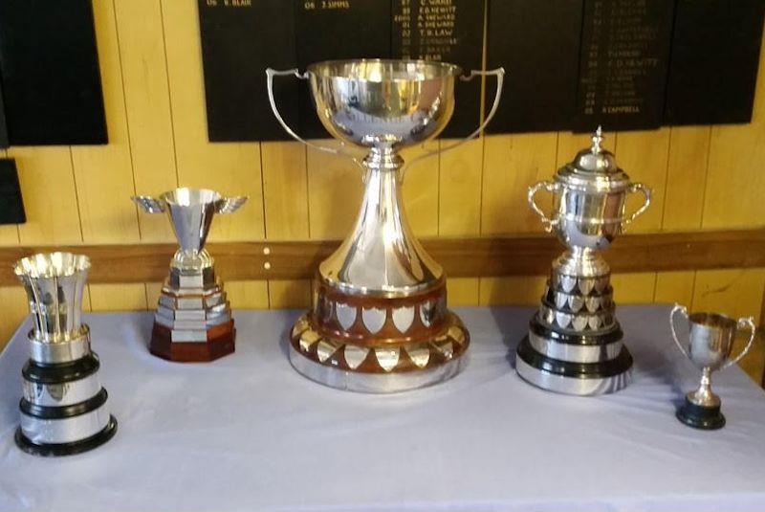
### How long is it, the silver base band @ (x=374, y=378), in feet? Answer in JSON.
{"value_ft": 0.9}

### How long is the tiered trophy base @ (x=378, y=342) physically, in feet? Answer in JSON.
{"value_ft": 0.9}

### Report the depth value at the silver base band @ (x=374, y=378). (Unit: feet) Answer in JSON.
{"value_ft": 6.6}

